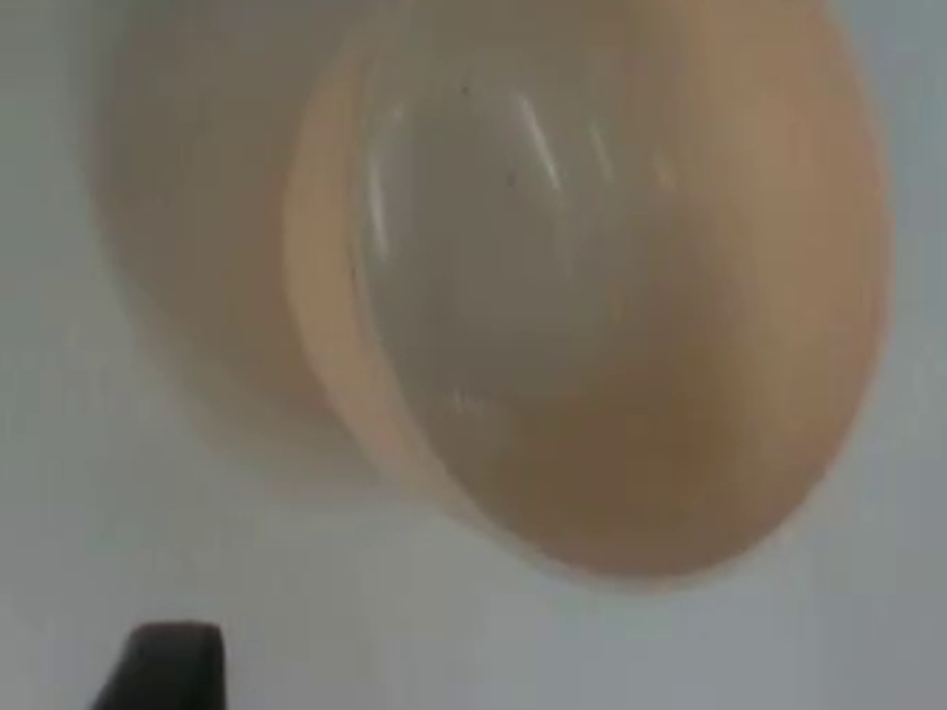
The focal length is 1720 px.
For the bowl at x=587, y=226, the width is 13.7 cm.
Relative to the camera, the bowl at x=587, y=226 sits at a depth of 41.5 cm.
